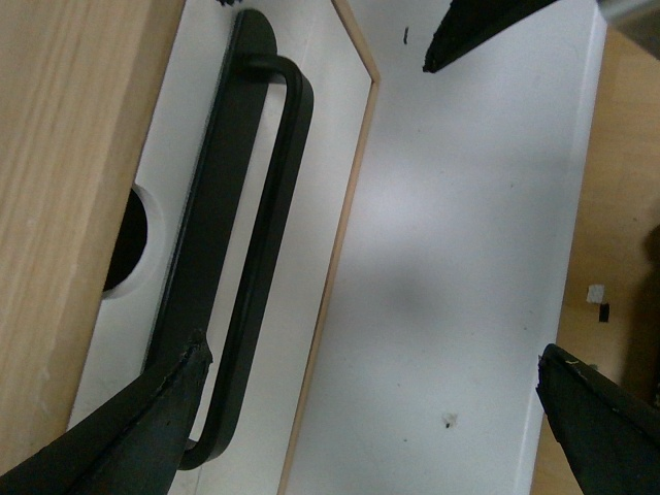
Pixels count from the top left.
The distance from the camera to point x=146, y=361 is 15.0 centimetres.
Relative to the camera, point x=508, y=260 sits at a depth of 27.7 centimetres.
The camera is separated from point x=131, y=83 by 12.8 centimetres.
